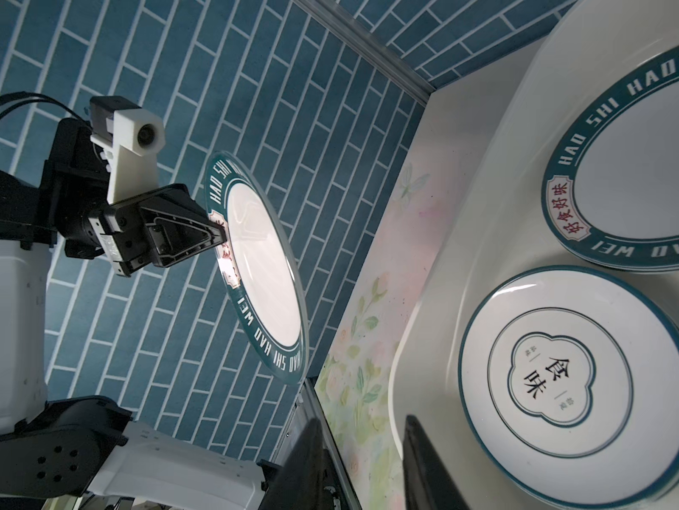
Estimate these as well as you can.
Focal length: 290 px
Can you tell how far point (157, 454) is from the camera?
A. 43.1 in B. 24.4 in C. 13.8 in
C

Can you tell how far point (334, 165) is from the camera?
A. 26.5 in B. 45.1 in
A

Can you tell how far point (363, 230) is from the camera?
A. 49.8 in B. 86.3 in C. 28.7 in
C

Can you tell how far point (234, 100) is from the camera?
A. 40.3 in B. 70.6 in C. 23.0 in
C

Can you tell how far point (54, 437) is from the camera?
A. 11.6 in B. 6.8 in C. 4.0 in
A

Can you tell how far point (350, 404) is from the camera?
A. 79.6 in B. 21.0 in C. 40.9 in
B

